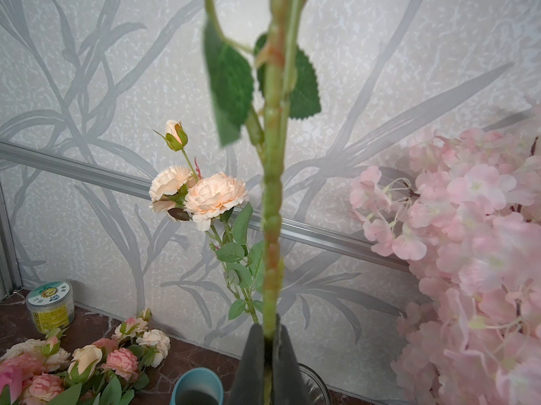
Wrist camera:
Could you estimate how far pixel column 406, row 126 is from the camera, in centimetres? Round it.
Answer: 40 cm.
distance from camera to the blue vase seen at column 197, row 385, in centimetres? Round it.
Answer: 35 cm.
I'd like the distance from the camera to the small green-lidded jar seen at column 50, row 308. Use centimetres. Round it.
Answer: 53 cm.
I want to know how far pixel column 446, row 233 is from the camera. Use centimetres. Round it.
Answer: 21 cm.
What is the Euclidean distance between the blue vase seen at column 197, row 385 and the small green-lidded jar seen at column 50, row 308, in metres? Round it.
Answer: 0.45 m.
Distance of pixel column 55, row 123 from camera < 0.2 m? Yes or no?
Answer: No.
